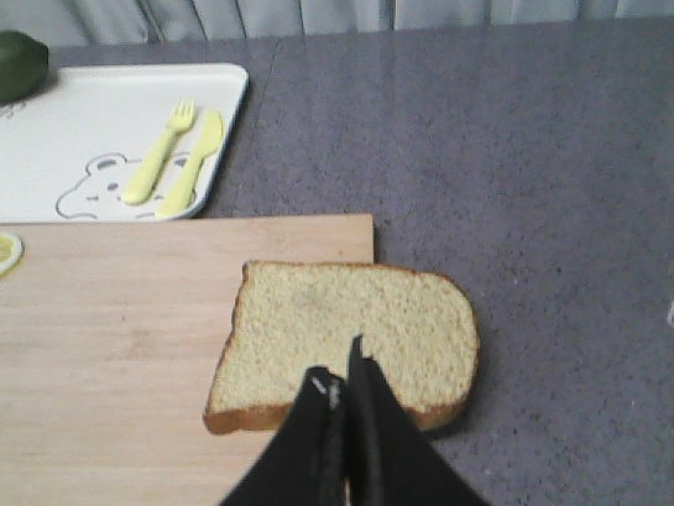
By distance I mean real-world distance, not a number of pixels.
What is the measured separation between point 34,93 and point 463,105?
0.451 meters

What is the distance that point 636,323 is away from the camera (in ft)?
1.237

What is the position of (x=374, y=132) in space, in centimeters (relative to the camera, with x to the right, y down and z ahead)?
(3.4, -11.0, 55.8)

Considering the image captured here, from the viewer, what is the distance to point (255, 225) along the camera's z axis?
17.46 inches

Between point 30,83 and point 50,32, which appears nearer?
point 30,83

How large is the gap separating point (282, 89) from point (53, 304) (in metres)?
0.336

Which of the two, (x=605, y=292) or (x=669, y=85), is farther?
(x=669, y=85)

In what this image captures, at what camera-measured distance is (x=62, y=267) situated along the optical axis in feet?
1.394

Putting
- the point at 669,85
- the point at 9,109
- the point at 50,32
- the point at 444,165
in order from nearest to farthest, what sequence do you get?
the point at 444,165, the point at 669,85, the point at 9,109, the point at 50,32

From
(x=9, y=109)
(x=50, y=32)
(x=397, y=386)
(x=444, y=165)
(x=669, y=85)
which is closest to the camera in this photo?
(x=397, y=386)

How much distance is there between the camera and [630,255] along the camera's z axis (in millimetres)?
420

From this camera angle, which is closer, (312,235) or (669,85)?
(312,235)

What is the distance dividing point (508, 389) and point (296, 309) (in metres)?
0.129

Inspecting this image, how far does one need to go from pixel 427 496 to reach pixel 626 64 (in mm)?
653

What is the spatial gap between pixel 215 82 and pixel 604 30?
1.417 feet

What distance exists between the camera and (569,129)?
540mm

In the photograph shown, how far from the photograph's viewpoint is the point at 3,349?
0.375m

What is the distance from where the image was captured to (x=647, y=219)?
0.445m

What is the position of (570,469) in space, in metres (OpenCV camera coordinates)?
(0.118, 0.109, 0.312)

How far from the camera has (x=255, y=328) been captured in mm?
351

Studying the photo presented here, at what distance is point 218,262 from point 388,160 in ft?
0.612

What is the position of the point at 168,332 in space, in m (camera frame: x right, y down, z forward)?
(-0.104, 0.049, 0.376)

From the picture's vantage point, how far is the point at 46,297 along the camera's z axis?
0.405 m
